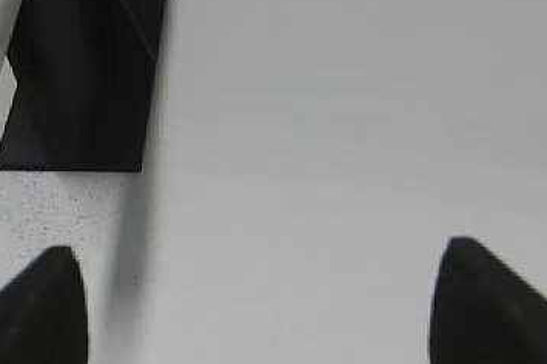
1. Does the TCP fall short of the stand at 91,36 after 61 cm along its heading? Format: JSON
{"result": false}
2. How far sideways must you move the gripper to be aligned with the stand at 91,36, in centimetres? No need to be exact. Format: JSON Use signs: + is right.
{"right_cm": -9}
